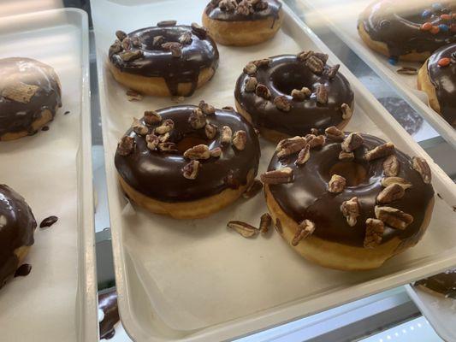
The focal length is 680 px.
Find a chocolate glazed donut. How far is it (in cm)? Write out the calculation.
Position in the image: (348, 197)
Opposite edges: (263, 180), (429, 215)
Span in pixels = √((429 − 263)² + (215 − 180)²) = 170 px
Real span ≈ 9.4 cm
Depth = focal length × real span ÷ span in pixels = 680 × 9.4 ÷ 170 = 37.6 cm
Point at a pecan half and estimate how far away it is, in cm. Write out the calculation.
Position in the image: (393, 216)
Opposite edges: (374, 209), (411, 222)
Span in pixels = √((411 − 374)² + (222 − 209)²) = 39 px
Real span ≈ 2.1 cm
Depth = focal length × real span ÷ span in pixels = 680 × 2.1 ÷ 39 = 36.6 cm
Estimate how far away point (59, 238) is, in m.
0.411
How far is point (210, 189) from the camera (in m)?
0.411
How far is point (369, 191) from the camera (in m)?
0.377
